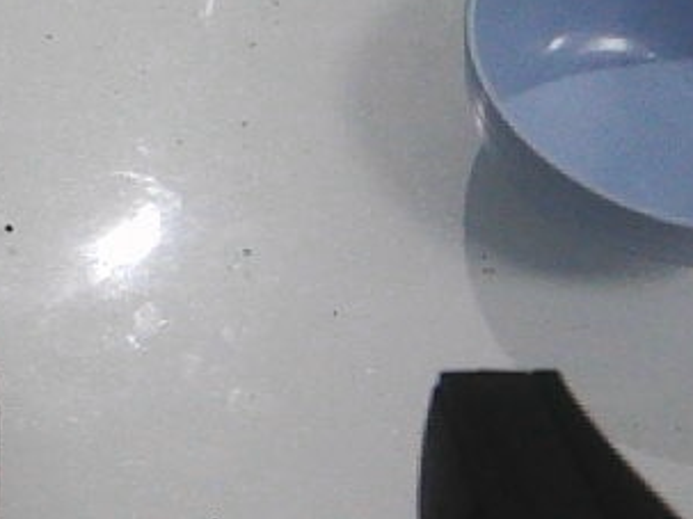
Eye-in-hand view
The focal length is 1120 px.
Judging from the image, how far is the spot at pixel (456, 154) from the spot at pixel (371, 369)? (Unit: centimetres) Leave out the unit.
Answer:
8.8
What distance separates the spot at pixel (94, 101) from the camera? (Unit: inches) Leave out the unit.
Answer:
15.1
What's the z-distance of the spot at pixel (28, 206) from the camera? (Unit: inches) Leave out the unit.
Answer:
14.2
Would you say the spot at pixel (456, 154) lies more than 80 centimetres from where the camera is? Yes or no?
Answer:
No
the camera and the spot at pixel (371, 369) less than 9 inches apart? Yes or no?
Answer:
No
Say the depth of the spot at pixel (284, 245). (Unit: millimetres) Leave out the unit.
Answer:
364
